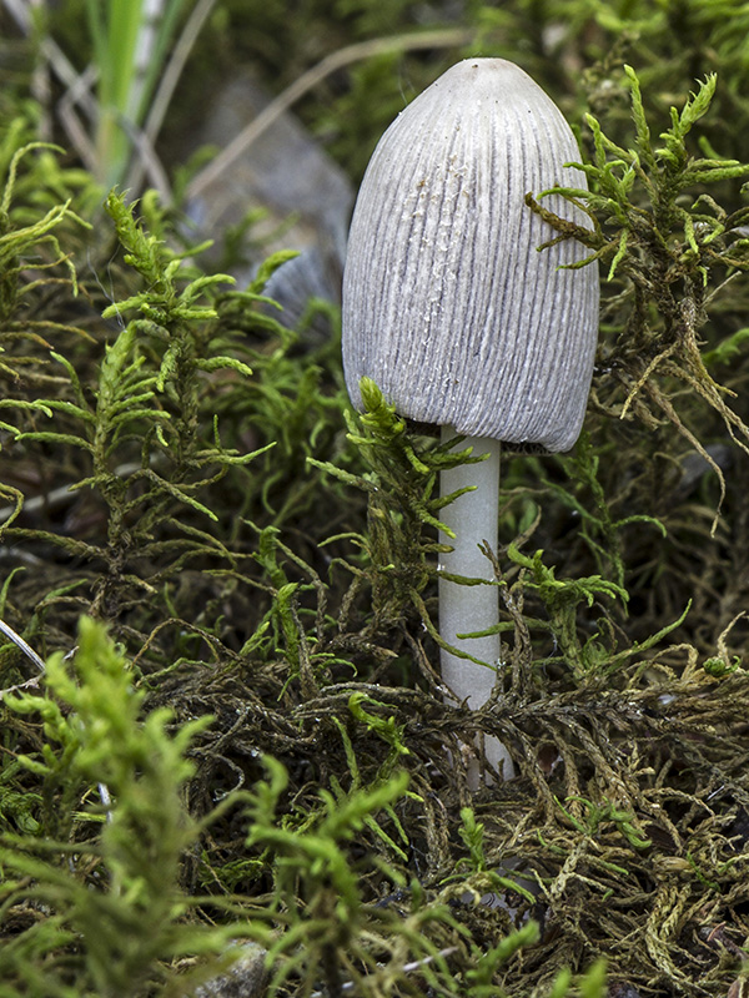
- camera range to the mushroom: 12.1 cm
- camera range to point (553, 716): 13.0 cm
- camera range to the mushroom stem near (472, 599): 13.6 cm
